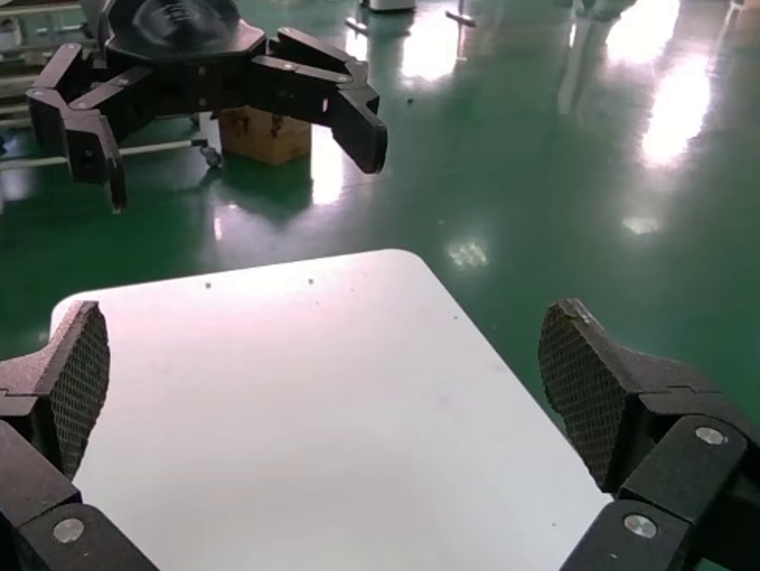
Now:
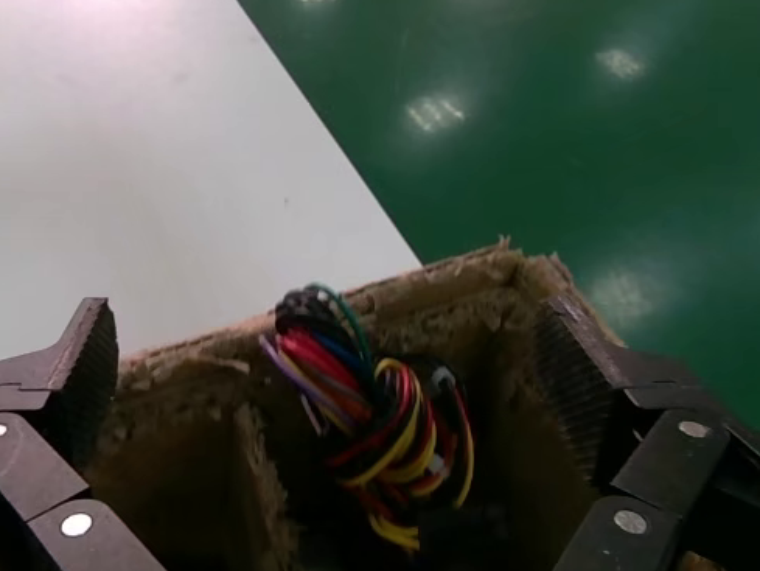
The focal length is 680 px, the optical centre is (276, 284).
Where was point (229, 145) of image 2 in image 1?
[493, 465]
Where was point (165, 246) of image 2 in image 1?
[451, 558]
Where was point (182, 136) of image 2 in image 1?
[452, 454]
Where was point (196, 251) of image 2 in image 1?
[479, 565]
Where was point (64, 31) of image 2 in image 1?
[343, 356]
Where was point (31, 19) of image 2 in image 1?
[317, 344]
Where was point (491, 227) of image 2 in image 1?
hidden
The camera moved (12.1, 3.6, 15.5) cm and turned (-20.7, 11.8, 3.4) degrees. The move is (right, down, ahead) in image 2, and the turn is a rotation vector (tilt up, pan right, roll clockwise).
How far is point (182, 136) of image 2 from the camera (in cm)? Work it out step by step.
In image 1: (452, 454)
Lens distortion: small
Without the rotation = (452, 454) rotated by (20.7, -11.8, -3.4) degrees = (307, 196)
Shift in x = 307 - 182 = 125 px
Pixels from centre = 307 - 276 = 31 px
Depth = (focal length * move right - pixels from centre * move ahead) / shift = (680 * 12.1 - 31 * 15.5) / 125 = (8228 - 480.5) / 125 = 7747.5 / 125 = 62.0 cm
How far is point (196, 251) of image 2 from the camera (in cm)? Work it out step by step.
In image 1: (479, 565)
Lens distortion: small
Without the rotation = (479, 565) rotated by (20.7, -11.8, -3.4) degrees = (331, 292)
Shift in x = 331 - 196 = 135 px
Pixels from centre = 331 - 276 = 55 px
Depth = (focal length * move right - pixels from centre * move ahead) / shift = (680 * 12.1 - 55 * 15.5) / 135 = (8228 - 852.5) / 135 = 7375.5 / 135 = 54.6 cm
